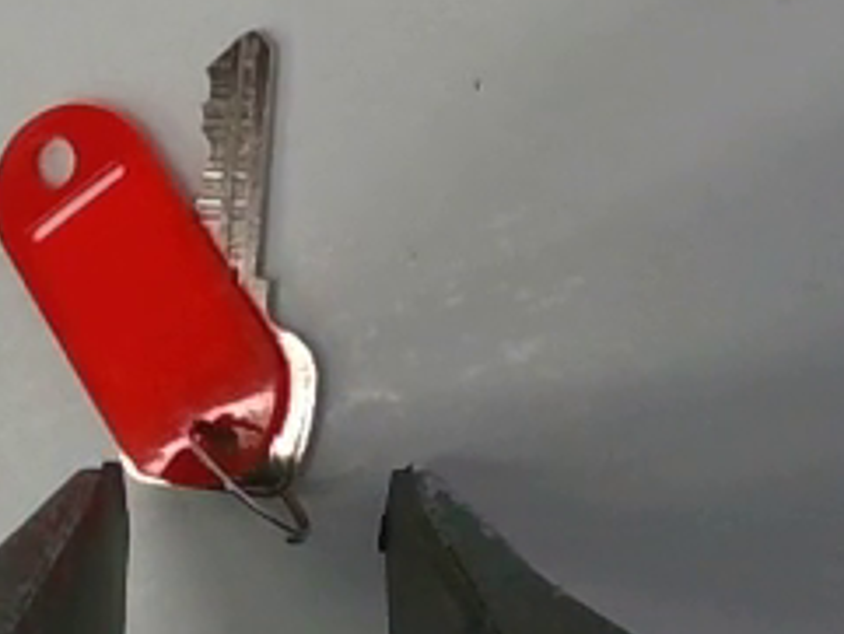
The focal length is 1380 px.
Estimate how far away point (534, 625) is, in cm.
9.9
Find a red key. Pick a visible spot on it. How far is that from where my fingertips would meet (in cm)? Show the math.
Where the fingertips would meet: pixel (253, 500), depth: about 14.9 cm
Red key: pixel (183, 369), depth: about 15.6 cm
Ahead = object depth - fingertip depth = 15.6 - 14.9 = 0.7 cm
Right of the fingertips: about -0.8 cm
Down from the fingertips: about -1.4 cm
Total distance = sqrt(ahead^2 + right^2 + down^2) = sqrt(0.7^2 + (-0.8)^2 + (-1.4)^2) = 1.8 cm
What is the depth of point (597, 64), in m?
0.148
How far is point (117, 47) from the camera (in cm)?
16.3
